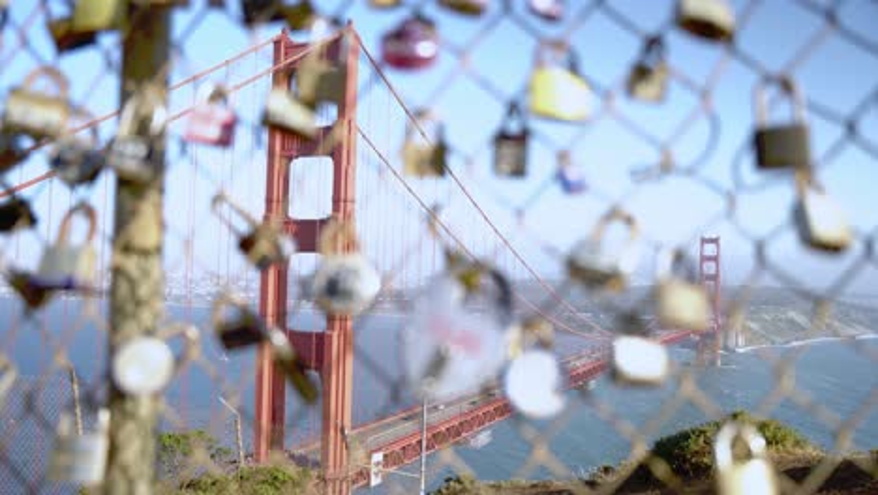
Question: Edge to edge, how wide is the black padlock at pixel (783, 135), in cm? Number only.
Answer: 4.1

Question: Quick one: is the red padlock at pixel (211, 119) under 7cm wide? (Y/N)
Answer: Y

Question: Exceeds 8.4cm in width: the padlock at pixel (139, 137)? (Y/N)
Answer: N

Question: Can you estimate how long the black padlock at pixel (783, 135) is, in cm? Number only.
Answer: 6.4

